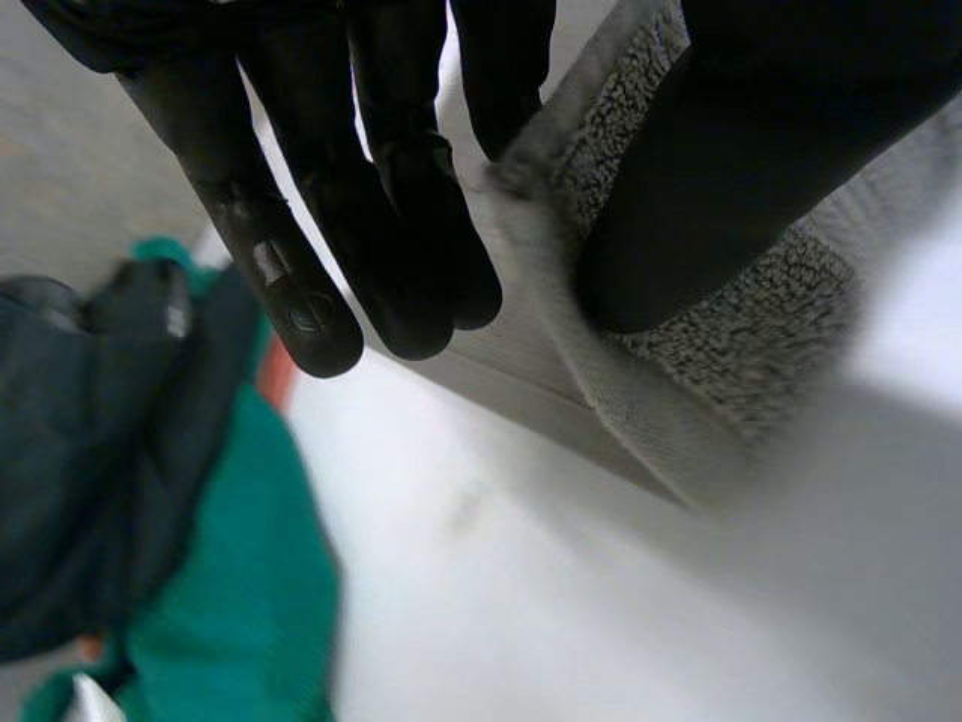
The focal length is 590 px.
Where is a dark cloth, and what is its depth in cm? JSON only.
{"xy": [122, 379], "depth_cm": 33.0}
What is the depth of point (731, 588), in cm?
22.4
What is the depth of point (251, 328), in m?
0.39
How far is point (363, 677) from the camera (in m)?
0.29
